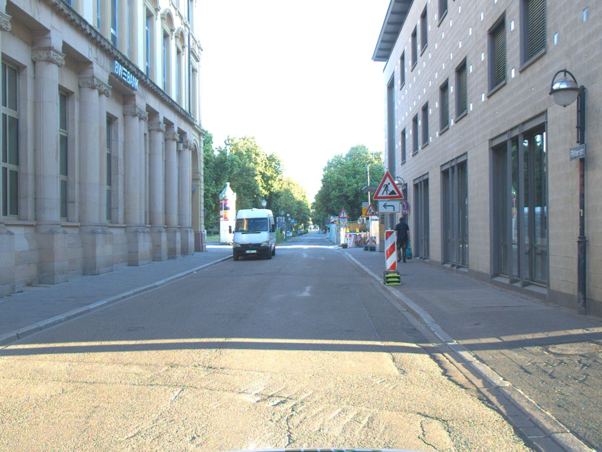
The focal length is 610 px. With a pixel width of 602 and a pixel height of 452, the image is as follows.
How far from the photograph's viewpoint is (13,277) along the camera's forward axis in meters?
13.5

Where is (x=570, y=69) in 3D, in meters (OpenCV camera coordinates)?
(4.62, -2.56, 10.41)

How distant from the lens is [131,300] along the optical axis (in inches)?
551

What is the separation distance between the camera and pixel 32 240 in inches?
616

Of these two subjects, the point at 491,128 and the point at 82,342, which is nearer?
the point at 82,342

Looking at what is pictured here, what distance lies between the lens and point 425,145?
23857 millimetres

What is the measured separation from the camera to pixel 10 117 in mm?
15463

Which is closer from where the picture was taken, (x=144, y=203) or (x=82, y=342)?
(x=82, y=342)

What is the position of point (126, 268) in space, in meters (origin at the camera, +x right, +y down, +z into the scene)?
(-6.36, 1.47, 22.15)

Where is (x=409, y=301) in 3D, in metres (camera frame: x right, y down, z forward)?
(2.20, 1.46, 12.28)

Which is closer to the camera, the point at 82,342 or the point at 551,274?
the point at 82,342

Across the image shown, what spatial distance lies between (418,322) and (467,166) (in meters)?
8.14

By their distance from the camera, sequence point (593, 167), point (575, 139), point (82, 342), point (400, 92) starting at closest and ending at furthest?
point (82, 342) < point (593, 167) < point (575, 139) < point (400, 92)

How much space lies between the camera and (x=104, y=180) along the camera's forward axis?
19.9 metres

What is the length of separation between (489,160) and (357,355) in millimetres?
9215

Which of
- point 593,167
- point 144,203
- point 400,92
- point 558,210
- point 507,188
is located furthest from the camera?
point 400,92

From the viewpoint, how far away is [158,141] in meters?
27.1

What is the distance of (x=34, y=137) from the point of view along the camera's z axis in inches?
630

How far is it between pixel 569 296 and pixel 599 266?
1266 millimetres

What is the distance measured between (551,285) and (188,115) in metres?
24.1

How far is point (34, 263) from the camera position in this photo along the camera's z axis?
15.5m

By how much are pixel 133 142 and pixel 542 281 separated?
16443 mm

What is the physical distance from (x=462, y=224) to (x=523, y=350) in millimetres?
11752
